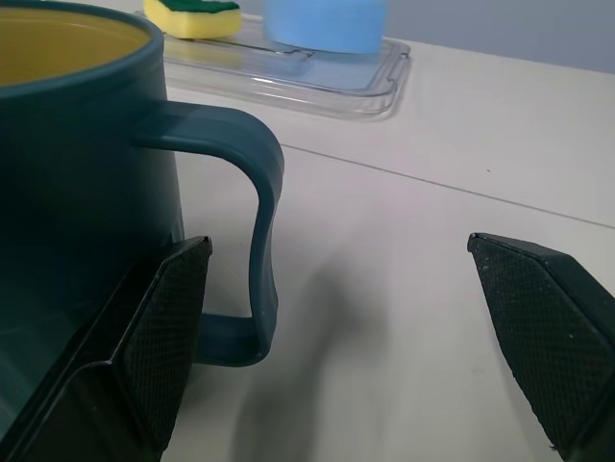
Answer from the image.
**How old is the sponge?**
Can't tell from the photo

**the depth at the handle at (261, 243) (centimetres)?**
From the look of it, the handle at (261, 243) is 9.0 centimetres from the camera.

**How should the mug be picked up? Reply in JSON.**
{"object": "mug", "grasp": "close the fingers on the handle", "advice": "keep it upright in case there is something inside"}

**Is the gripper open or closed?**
It's open

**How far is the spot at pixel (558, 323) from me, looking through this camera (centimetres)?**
Measured from the camera, the spot at pixel (558, 323) is 6.6 centimetres away.

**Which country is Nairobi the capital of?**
Kenya

